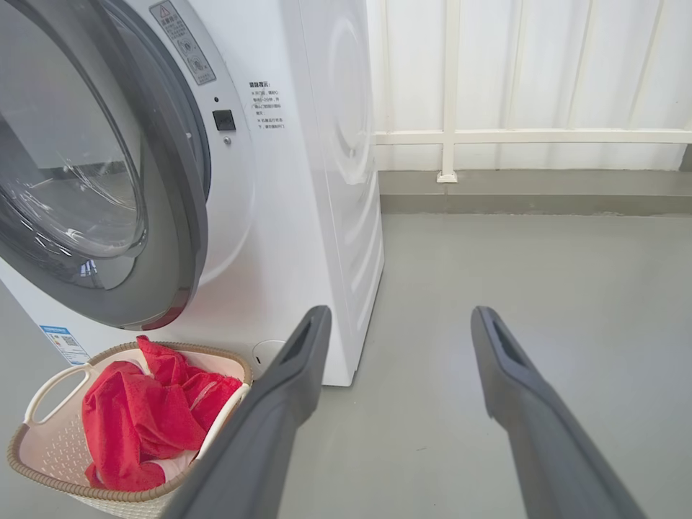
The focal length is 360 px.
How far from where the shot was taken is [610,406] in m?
0.484

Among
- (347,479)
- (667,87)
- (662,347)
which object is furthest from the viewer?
(667,87)

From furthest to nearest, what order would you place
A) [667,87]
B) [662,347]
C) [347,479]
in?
1. [667,87]
2. [662,347]
3. [347,479]

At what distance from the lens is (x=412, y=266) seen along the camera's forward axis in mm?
885

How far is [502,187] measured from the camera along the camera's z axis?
1.062m

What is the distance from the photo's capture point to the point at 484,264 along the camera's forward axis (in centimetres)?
84.9

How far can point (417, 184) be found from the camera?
1.109m

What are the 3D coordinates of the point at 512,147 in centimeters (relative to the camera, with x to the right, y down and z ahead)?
(54.8, -36.9, 110.0)

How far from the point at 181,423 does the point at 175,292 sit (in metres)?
0.204

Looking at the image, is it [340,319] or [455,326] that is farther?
[455,326]

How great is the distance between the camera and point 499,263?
846 millimetres

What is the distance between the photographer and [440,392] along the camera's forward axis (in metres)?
0.563

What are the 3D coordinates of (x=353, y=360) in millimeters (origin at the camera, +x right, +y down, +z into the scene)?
(15, 171, 602)

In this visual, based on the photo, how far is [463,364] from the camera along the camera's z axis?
1.985ft

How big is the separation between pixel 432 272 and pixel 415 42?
2.104 feet

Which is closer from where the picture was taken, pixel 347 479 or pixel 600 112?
pixel 347 479

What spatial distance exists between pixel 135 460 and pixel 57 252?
11.55 inches

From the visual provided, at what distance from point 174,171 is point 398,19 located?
89.1cm

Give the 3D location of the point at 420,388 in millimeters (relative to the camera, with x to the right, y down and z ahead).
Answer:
(125, 214, 578)

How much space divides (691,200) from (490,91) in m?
0.659

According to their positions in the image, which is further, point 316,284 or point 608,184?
point 608,184

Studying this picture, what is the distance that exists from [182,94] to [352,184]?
25.4 cm

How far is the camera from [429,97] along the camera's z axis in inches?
40.12
